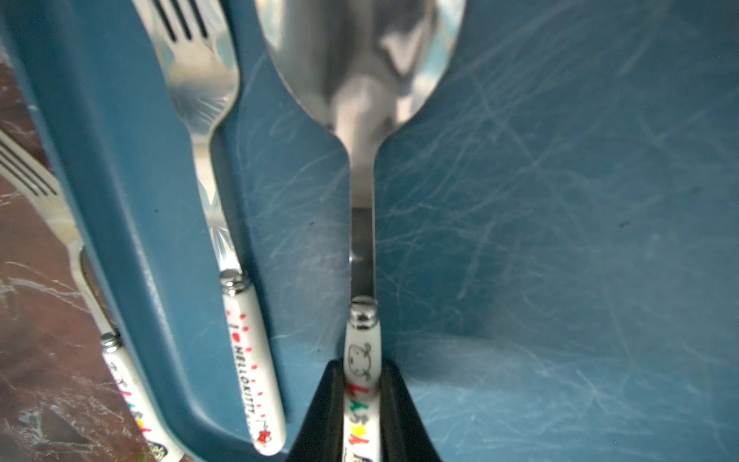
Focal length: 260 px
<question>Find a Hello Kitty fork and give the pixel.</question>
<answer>column 200, row 80</answer>
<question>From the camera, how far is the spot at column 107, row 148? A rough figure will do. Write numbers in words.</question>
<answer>eight centimetres</answer>
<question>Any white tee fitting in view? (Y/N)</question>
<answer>N</answer>
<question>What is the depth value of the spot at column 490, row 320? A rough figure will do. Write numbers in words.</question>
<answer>eight centimetres</answer>
